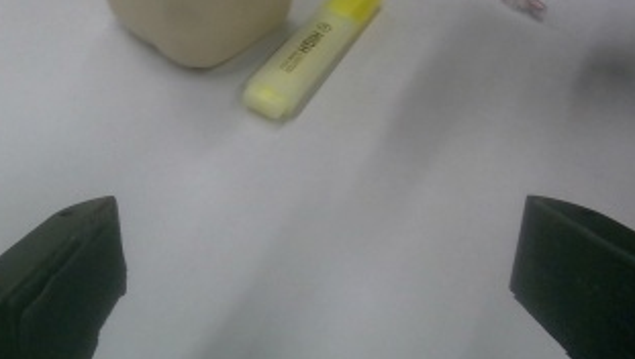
From the viewpoint of this shot, is the point at (566, 149) under 400 millimeters away?
Answer:
Yes
Give the 3D distance separating the highlighter at (311, 45) and the point at (566, 149). (Unit: millimetres) Reply in plain English.
Answer:
~139 millimeters
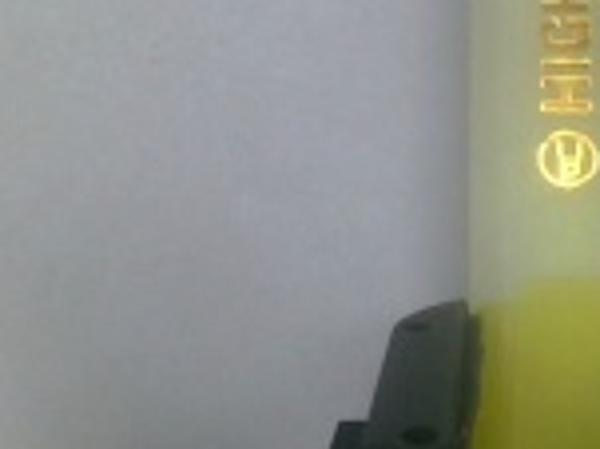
From the viewpoint of this shot, is the point at (490, 335) under 120 millimeters away?
Answer:
Yes
Give the 3D distance separating the point at (200, 296) and the highlighter at (566, 204). (Unit: millimetres) Reply in plain English.
Answer:
~64 millimeters
